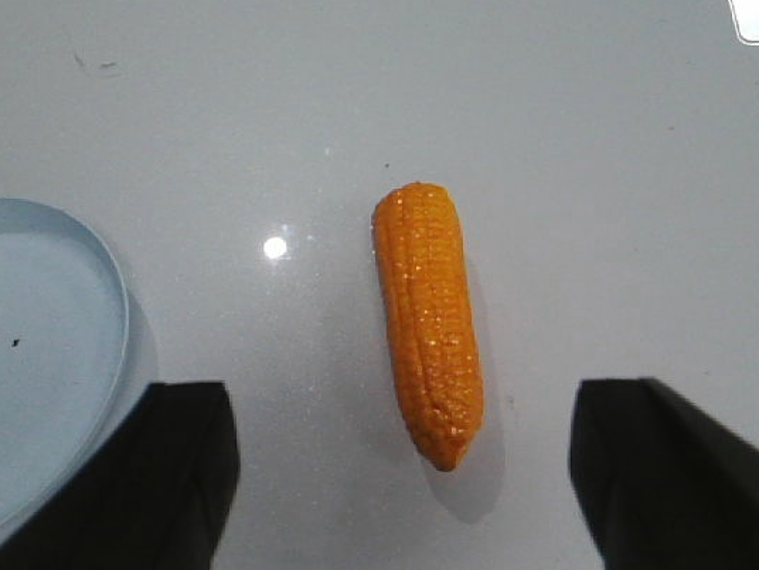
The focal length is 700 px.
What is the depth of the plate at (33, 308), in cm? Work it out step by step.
Physical size ≈ 15.7 cm
Edge pixels: (33, 203), (33, 502)
Size in the image = 502 − 203 = 299 px
Distance from the camera = focal length × physical size ÷ size in the image = 700 × 15.7 ÷ 299 = 36.8 cm
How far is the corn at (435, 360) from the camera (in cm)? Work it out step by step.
Physical size ≈ 13.4 cm
Edge pixels: (410, 185), (451, 470)
Size in the image = √((451 − 410)² + (470 − 185)²) = 288 px
Distance from the camera = focal length × physical size ÷ size in the image = 700 × 13.4 ÷ 288 = 32.6 cm
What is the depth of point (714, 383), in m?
0.32
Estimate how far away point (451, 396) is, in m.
0.28
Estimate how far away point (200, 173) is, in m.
0.41
